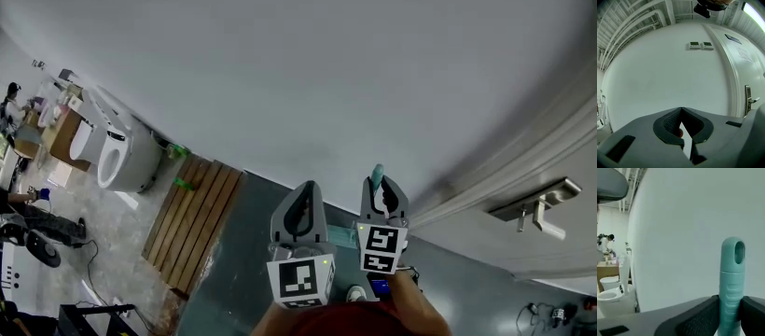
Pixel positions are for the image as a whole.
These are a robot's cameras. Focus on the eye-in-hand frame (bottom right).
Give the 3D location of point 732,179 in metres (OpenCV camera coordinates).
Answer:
(0.091, -0.150, 0.172)

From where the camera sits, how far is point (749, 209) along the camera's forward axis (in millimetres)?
141

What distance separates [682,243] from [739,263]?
0.870ft

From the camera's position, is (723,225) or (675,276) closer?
(723,225)

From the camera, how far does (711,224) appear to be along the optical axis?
228mm

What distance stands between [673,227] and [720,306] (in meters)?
0.35

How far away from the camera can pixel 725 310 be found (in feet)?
0.30

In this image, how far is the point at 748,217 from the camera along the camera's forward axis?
145 mm

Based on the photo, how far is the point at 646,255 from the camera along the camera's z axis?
2.785 feet

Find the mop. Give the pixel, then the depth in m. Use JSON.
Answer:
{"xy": [729, 274], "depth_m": 0.088}

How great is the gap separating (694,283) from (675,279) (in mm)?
118

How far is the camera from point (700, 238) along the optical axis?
264 millimetres

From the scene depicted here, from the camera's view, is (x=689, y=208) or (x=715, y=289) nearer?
(x=715, y=289)

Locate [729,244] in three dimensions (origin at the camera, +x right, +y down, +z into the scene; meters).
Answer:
(0.041, -0.006, 0.087)

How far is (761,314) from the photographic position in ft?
0.18

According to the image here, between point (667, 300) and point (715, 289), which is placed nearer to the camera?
point (715, 289)

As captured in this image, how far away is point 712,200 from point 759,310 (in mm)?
234

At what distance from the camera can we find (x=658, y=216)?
596 millimetres
